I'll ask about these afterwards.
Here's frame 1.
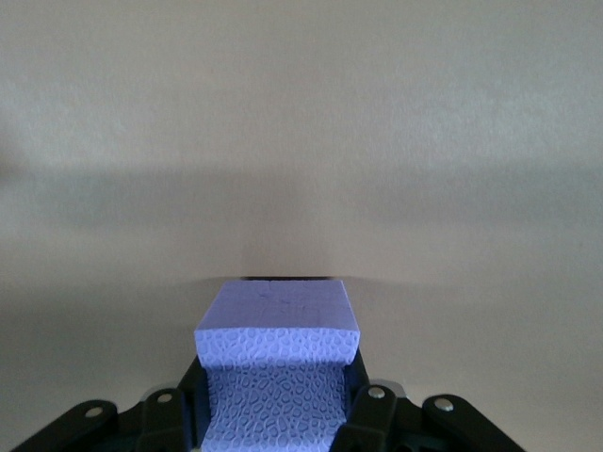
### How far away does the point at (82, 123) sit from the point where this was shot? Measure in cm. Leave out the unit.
18.4

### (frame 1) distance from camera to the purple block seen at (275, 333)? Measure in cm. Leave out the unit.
12.6

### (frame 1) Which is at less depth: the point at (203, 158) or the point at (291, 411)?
point at (291, 411)

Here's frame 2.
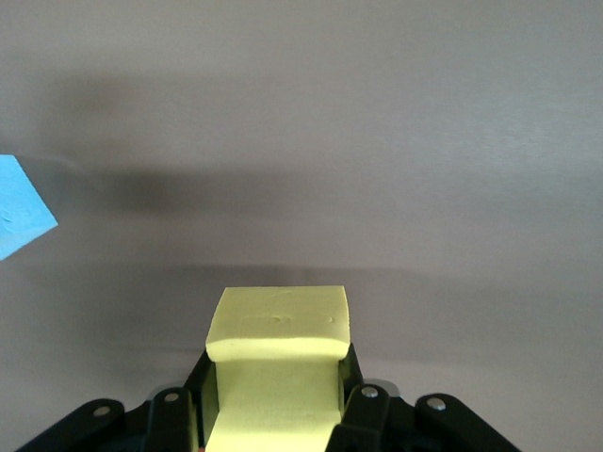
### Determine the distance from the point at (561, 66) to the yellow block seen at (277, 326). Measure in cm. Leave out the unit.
22.9

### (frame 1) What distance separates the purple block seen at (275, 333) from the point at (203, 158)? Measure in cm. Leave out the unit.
10.3

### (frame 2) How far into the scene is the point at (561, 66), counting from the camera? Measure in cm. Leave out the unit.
22.0

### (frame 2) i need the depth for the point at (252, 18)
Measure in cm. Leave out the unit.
23.3

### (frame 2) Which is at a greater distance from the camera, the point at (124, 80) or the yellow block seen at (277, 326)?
point at (124, 80)

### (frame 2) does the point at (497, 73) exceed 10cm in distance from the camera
Yes.

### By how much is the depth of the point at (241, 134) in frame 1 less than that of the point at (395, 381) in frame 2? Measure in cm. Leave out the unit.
8.1

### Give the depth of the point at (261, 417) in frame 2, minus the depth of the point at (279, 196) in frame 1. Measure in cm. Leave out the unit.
-5.1

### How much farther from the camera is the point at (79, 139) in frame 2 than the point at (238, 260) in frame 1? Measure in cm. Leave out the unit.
6.4

